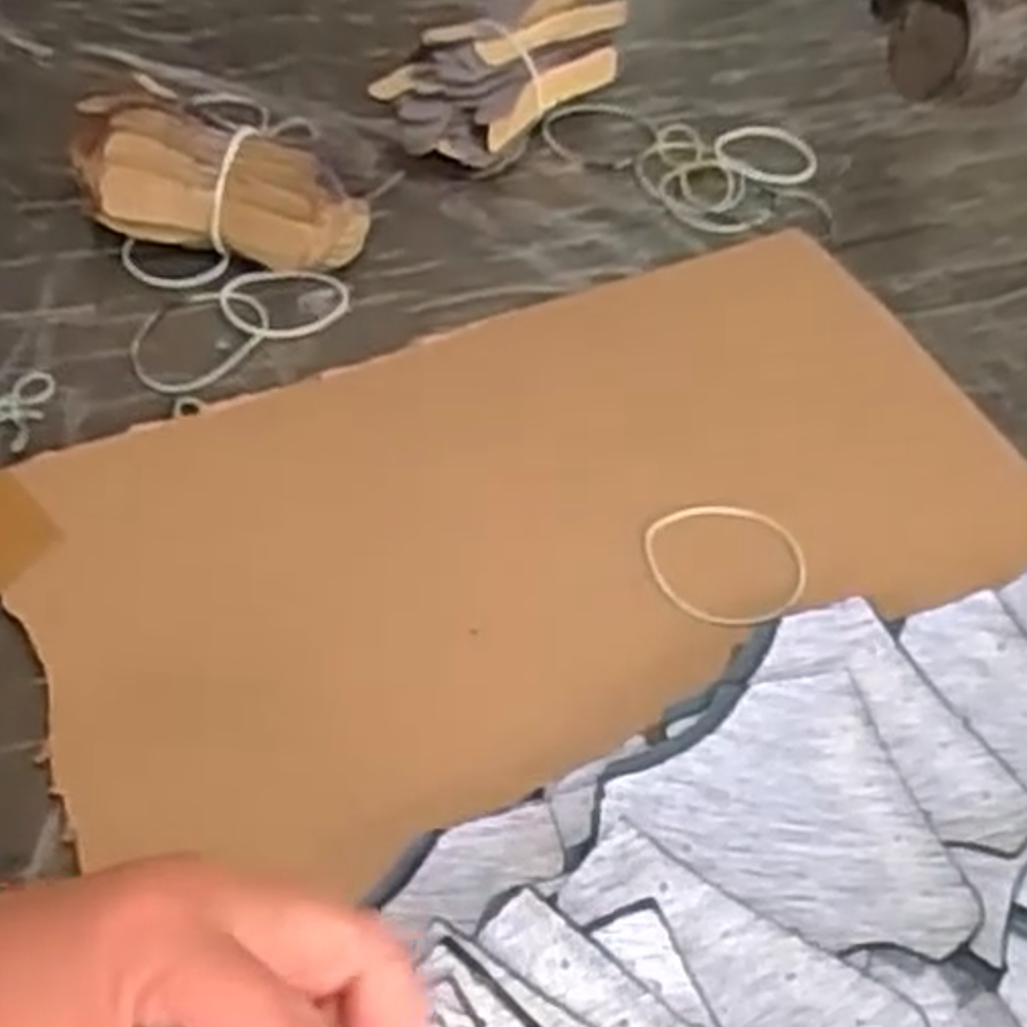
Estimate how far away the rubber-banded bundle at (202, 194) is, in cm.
56.6
